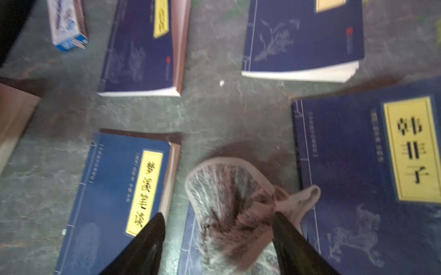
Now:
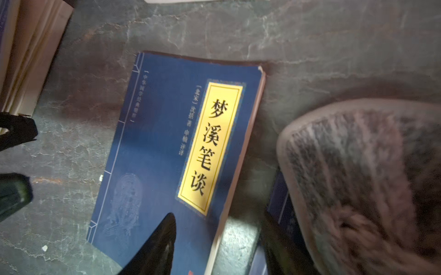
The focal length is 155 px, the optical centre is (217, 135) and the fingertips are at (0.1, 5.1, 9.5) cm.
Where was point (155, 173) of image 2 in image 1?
[109, 218]
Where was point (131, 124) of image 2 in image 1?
[90, 184]
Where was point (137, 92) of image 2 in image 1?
[95, 160]
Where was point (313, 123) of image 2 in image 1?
[197, 172]
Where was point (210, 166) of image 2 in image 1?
[146, 207]
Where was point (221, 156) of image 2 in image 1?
[152, 199]
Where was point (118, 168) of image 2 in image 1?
[80, 220]
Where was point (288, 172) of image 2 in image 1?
[193, 201]
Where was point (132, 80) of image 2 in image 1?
[91, 152]
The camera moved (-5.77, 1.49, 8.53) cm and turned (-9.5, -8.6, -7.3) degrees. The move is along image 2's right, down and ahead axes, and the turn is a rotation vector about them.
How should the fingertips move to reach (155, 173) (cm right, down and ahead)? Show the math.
Match in image 1: (109, 218)
Lens distortion: small, but non-square pixels can throw off triangulation
Estimated depth ≈ 14.5 cm
Right of the camera ≈ -5.8 cm
Down from the camera ≈ 3.3 cm
Offset = (right, down, depth) - fingertips = (-5.8, 3.3, 14.5) - (0.1, 5.1, 9.5) = (-5.9, -1.8, 5.0) cm
Is that point where the fingertips would close? no
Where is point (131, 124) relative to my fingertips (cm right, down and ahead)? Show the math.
Match in image 1: (90, 184)
Lens distortion: small, but non-square pixels can throw off triangulation
Estimated depth ≈ 15.6 cm
Right of the camera = (x - centre x) · depth / focal length = (131 - 217) · 15.6 / 155 = -8.7 cm
Down from the camera = (y - centre y) · depth / focal length = (124 - 135) · 15.6 / 155 = -1.1 cm
Offset = (right, down, depth) - fingertips = (-8.7, -1.1, 15.6) - (0.1, 5.1, 9.5) = (-8.8, -6.2, 6.1) cm
Is that point where the fingertips would close? no
